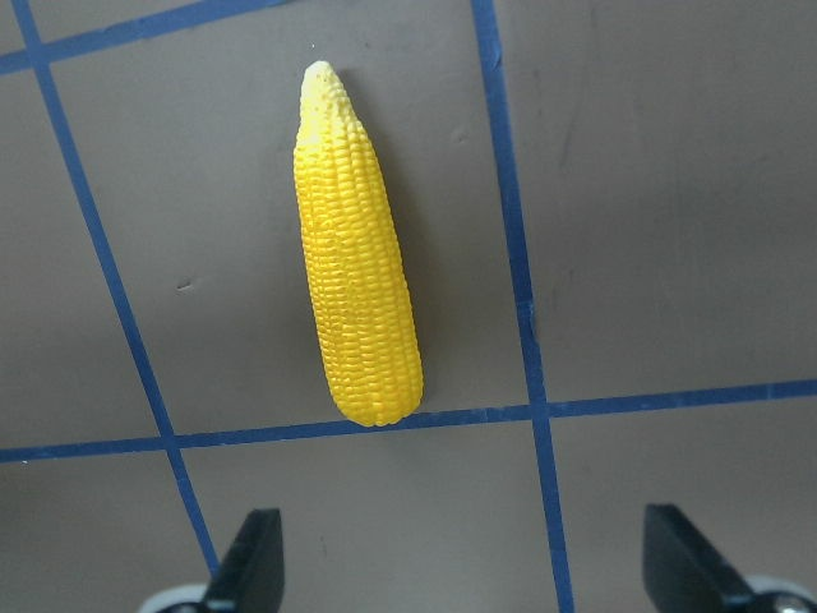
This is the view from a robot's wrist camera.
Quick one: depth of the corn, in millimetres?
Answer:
285
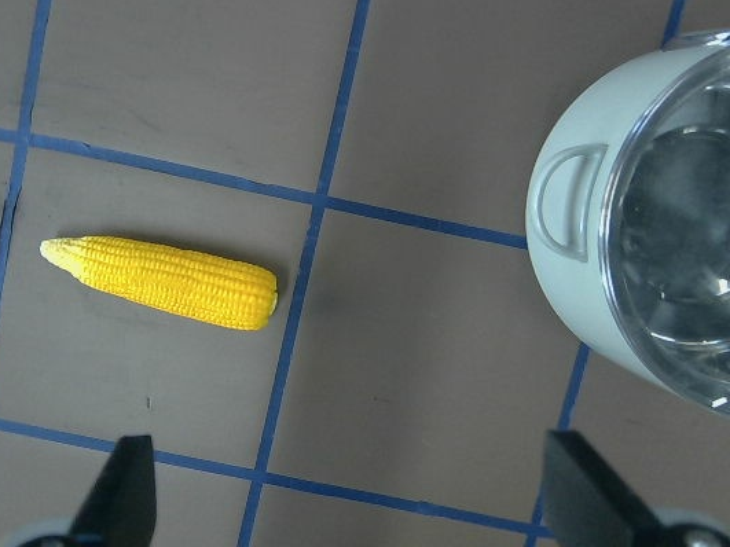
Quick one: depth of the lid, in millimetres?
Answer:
483
